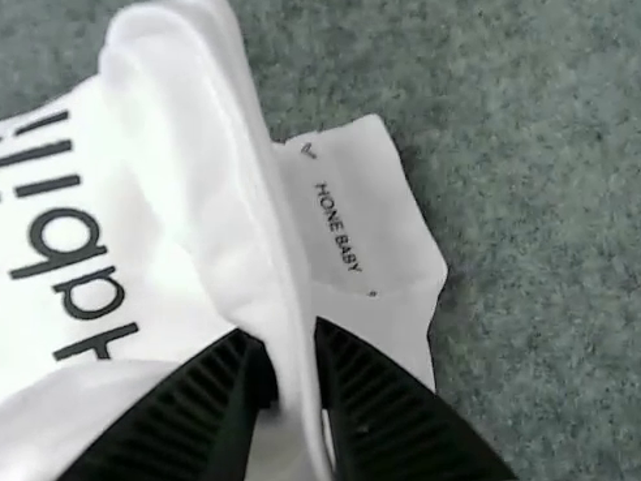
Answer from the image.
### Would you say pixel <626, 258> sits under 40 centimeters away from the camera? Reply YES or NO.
YES

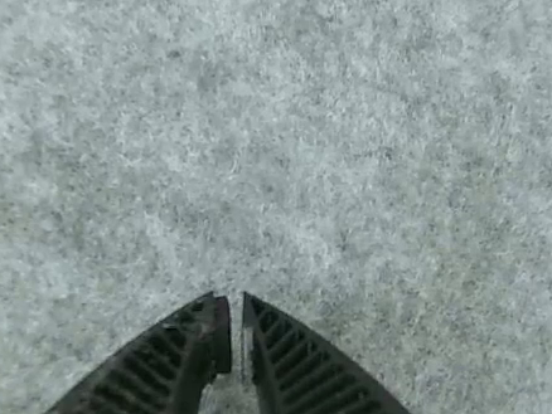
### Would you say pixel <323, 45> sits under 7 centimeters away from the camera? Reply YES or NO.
NO

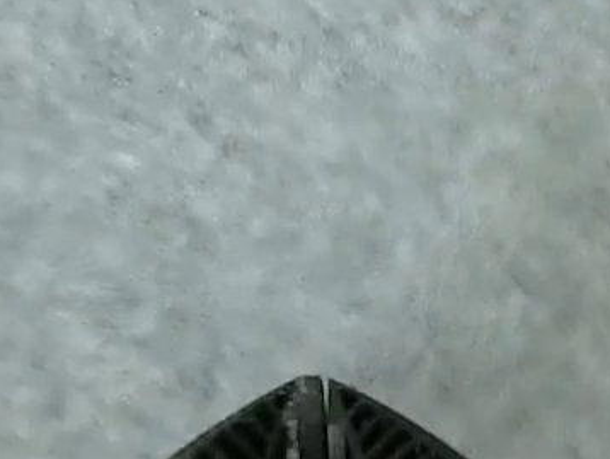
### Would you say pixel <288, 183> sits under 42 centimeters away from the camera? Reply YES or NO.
YES

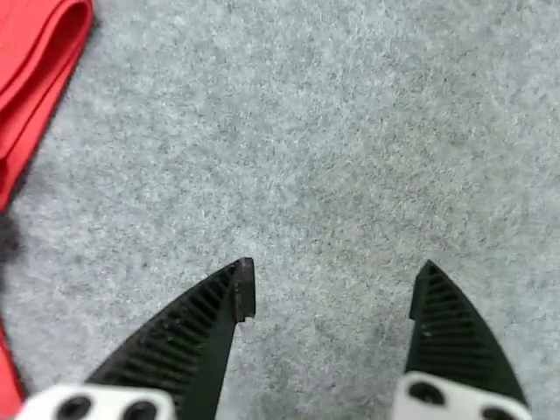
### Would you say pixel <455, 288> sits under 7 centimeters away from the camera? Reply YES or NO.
NO

